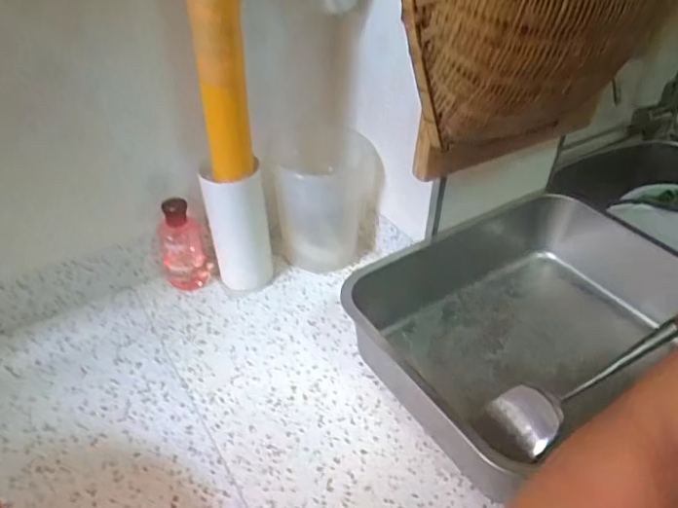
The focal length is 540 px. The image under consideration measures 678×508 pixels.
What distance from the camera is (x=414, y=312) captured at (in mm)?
687

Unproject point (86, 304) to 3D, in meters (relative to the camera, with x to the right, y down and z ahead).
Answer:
(-0.323, 0.064, 0.696)

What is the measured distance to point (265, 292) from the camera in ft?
2.40

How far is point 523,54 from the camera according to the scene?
0.42 m

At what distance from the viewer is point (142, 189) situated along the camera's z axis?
67.0 centimetres

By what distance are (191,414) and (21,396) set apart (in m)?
0.19

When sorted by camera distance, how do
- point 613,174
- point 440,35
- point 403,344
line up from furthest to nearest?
point 613,174
point 403,344
point 440,35

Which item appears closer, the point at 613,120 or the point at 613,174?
the point at 613,174

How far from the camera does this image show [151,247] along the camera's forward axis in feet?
2.32

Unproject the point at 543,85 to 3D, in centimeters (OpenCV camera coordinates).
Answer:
(17.4, -14.4, 46.4)

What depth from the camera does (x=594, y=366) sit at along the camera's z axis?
64.4 cm

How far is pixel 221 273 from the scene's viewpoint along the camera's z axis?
73.1cm

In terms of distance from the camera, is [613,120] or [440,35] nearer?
[440,35]

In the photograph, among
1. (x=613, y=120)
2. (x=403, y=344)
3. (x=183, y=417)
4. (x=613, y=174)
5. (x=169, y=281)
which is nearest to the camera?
(x=183, y=417)

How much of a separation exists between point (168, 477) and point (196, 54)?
16.66 inches

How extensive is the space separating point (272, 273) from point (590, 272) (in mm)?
451

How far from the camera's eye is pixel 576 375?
0.63 meters

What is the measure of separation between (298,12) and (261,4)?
4.6 centimetres

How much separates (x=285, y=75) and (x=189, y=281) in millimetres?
301

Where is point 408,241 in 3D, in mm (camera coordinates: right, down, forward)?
(91, -16, 713)

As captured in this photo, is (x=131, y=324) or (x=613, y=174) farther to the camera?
(x=613, y=174)

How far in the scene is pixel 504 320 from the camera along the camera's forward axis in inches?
27.19

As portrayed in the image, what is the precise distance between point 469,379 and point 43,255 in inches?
20.26
